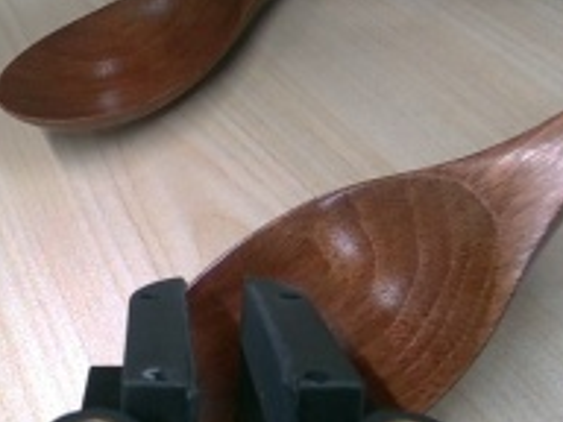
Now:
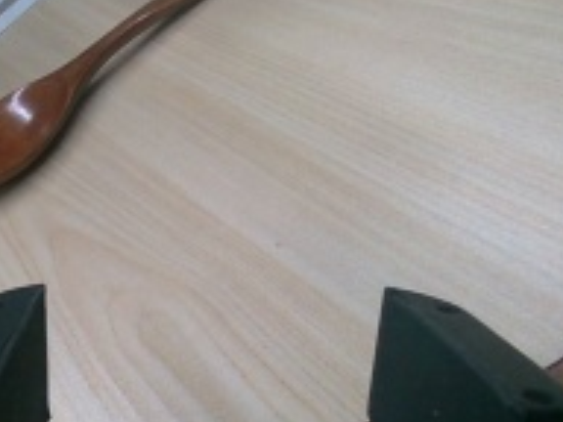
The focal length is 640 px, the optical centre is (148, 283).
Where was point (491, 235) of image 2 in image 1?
out of view
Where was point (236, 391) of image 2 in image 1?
out of view
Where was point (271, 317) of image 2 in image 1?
out of view
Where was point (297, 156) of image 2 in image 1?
out of view
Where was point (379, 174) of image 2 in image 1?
out of view
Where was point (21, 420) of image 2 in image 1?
on the gripper
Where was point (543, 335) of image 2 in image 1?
out of view
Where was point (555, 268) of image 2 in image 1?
out of view
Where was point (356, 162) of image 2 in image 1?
out of view
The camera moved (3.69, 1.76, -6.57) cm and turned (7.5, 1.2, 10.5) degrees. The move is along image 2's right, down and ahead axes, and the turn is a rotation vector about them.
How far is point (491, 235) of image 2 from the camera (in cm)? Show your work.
In image 1: out of view, so can't triangulate
Depth by eye ≈ 14.1 cm
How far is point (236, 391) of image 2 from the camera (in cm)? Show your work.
In image 1: out of view, so can't triangulate
Depth by eye ≈ 14.6 cm
